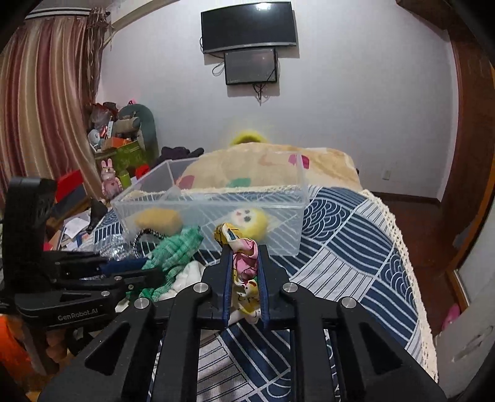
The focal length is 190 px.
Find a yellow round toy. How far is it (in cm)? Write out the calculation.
Position in the image: (251, 221)
Endpoints: (230, 215), (267, 228)
Span in pixels = sqrt((267 - 230)**2 + (228 - 215)**2) = 39 px
Physical span ~ 4.0 cm
Depth = focal length * physical span / span in pixels = 190 * 4.0 / 39 = 19.5 cm
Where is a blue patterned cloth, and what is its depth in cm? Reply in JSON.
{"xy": [348, 254], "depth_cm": 18.5}
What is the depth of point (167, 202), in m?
0.203
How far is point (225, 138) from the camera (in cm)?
157.6
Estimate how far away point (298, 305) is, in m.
0.063
